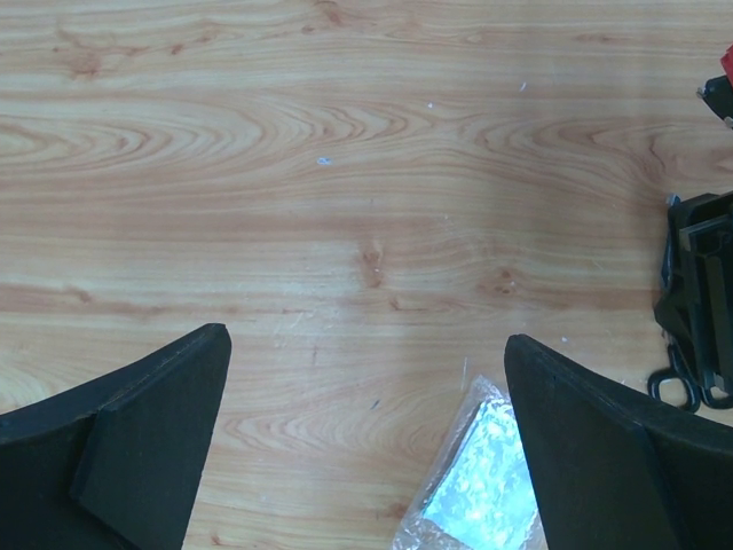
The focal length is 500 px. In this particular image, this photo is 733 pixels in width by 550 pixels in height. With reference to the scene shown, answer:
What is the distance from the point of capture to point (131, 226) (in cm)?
35.4

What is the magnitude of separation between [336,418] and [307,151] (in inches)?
7.33

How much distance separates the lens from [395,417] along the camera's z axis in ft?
1.105

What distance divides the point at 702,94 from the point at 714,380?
0.478 feet

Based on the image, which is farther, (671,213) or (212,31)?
(212,31)

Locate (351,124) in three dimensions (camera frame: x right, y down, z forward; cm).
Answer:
(-1.1, -10.5, 34.5)

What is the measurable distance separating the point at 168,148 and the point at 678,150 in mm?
352

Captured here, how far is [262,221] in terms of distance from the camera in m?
0.347

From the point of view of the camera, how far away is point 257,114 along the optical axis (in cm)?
35.0

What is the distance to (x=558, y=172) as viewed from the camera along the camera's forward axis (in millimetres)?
335

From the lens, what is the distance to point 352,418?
1.112 ft

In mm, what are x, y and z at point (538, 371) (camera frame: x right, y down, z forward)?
(42, 24, 119)

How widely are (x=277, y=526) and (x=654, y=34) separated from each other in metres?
0.424

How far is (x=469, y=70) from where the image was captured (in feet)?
1.118

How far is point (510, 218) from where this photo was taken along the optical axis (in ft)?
1.102

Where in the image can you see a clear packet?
[474, 482]

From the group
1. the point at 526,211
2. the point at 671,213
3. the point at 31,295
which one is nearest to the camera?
the point at 671,213

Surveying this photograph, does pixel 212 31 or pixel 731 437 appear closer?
pixel 731 437
